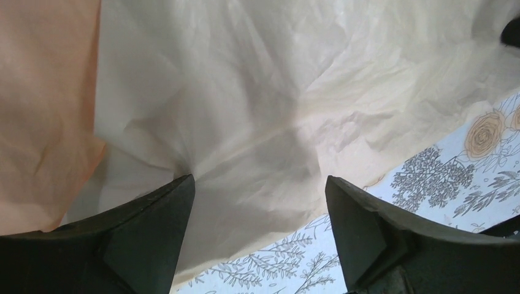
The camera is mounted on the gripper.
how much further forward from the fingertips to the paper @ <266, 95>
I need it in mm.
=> Approximately 33 mm.
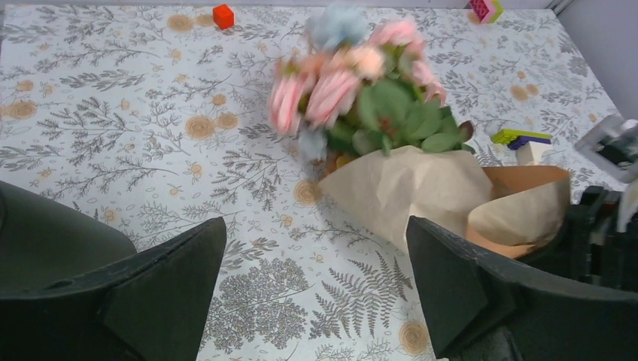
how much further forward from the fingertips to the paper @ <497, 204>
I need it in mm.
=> Approximately 77 mm.
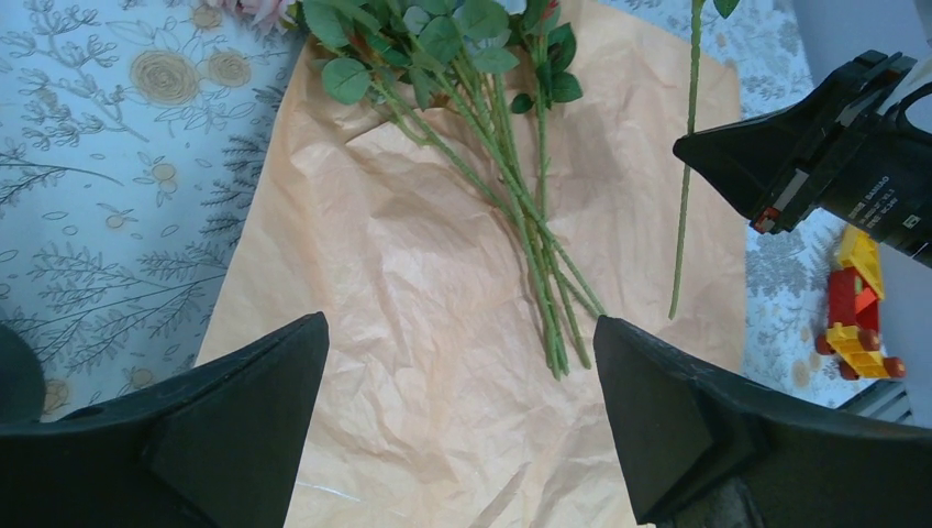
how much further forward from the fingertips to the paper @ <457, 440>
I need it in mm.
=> Approximately 51 mm.
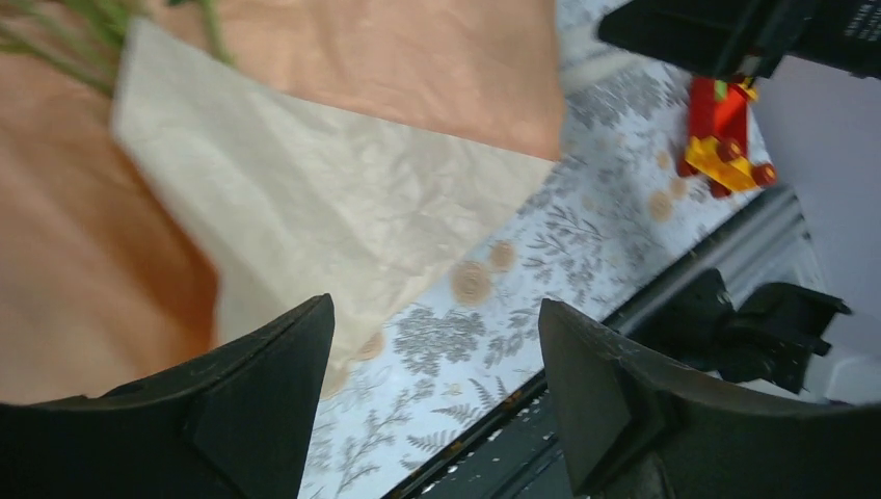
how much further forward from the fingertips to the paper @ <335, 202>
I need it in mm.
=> Approximately 174 mm.
